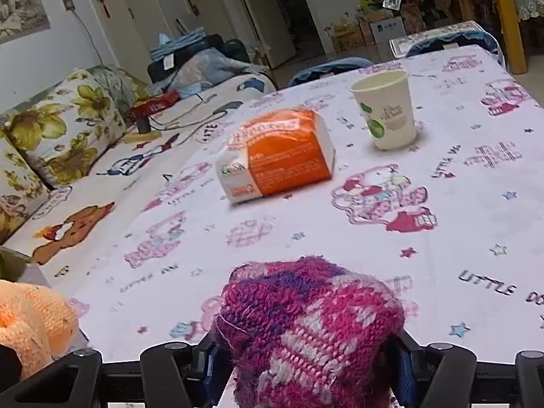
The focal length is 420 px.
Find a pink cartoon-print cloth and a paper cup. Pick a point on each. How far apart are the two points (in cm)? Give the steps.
Pink cartoon-print cloth: at (499, 219), depth ~ 25.8 cm
Paper cup: at (384, 109), depth ~ 38.5 cm
Offset across the image ~ 12.1 cm
Depth offset = 38.5 - 25.8 = 12.7 cm
Total distance = sqrt(offset across the image**2 + depth offset**2) = sqrt(12.1**2 + 12.7**2) = 17.5 cm
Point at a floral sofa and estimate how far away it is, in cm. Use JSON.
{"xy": [21, 151], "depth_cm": 107.2}
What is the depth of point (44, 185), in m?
1.126
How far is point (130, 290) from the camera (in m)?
0.356
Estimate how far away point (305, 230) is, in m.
0.340
